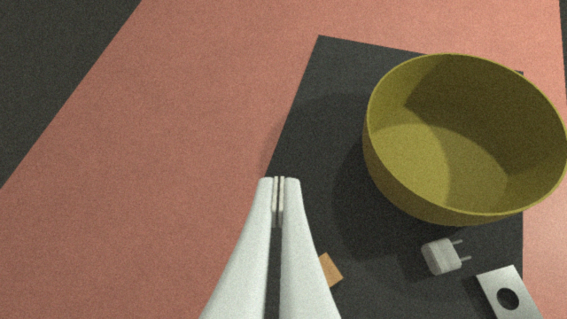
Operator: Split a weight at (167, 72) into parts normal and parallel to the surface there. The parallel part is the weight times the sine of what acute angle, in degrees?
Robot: 0
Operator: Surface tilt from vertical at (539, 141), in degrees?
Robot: 5
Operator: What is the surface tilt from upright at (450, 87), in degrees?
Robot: 11
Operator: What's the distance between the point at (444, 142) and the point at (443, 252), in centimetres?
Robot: 15.6
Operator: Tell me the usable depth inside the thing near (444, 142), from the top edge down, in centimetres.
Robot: 8.2
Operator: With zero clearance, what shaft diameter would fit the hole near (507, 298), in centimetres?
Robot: 2.2
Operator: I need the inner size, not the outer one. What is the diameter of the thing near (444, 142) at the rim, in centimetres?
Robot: 20.3
